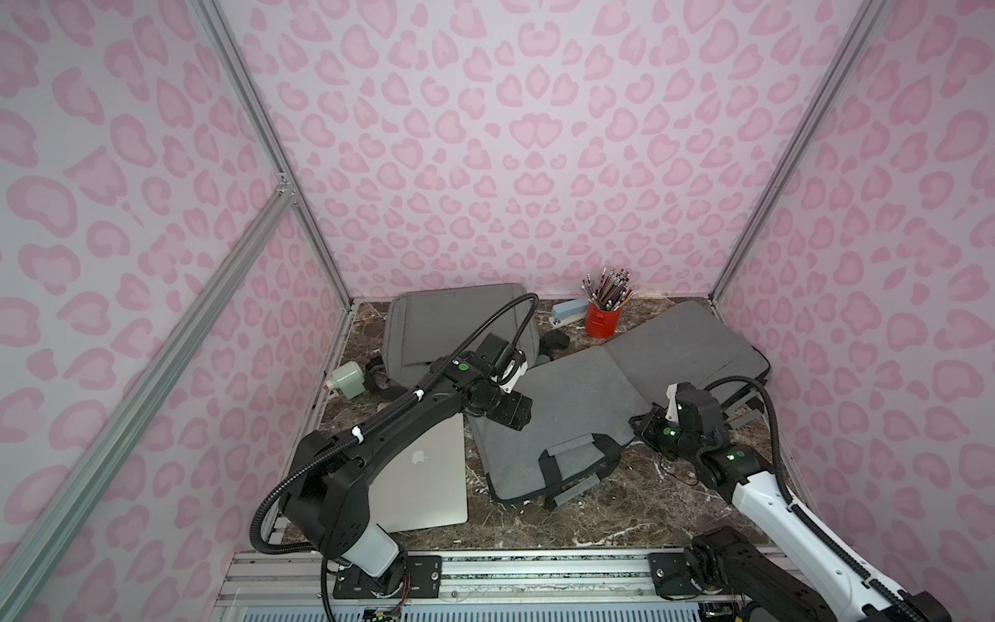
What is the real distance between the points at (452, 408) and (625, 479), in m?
0.510
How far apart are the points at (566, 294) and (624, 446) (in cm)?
58.8
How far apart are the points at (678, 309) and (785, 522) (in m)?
0.781
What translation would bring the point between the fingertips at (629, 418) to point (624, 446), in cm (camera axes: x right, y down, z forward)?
-2.0, 5.3, -2.6
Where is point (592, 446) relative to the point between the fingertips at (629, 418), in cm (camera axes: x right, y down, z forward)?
-8.0, 6.1, 0.6
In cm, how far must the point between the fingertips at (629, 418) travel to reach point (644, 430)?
11.1
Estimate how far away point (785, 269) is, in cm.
97.5
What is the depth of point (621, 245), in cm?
112.9
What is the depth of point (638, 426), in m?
0.741
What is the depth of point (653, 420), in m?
0.732
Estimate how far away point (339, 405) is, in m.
1.008
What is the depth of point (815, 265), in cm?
88.4
